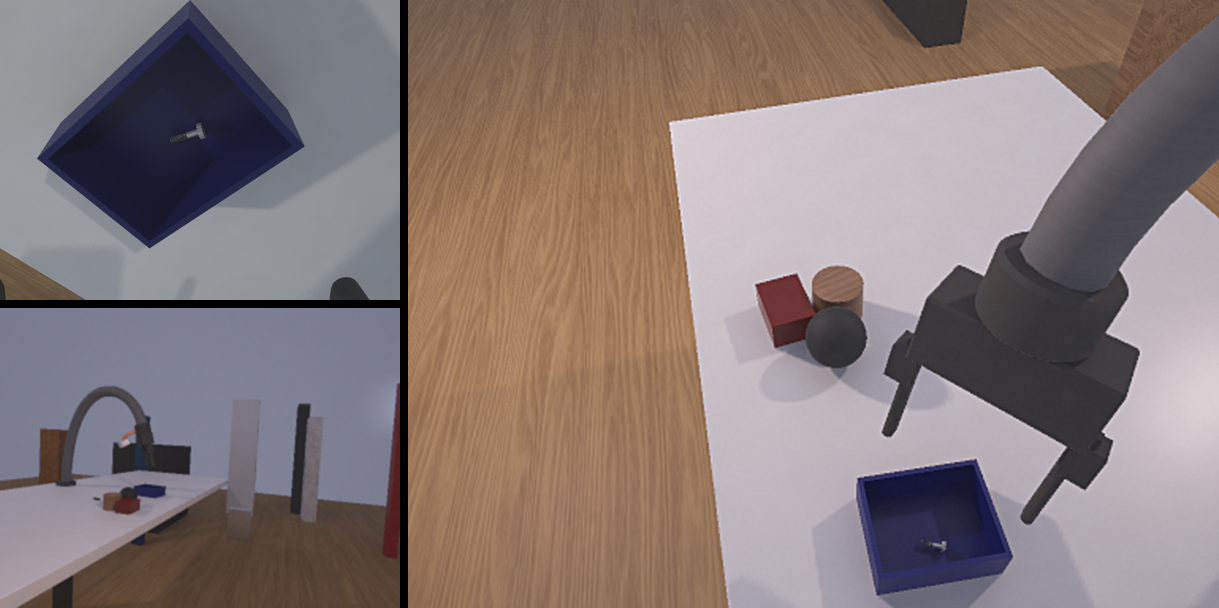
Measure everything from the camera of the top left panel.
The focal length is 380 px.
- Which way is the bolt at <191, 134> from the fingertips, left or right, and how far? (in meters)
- 0.013m to the right.
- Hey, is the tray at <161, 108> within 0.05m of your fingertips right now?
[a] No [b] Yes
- [a] No
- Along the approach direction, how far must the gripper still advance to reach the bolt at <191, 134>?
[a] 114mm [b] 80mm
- [a] 114mm
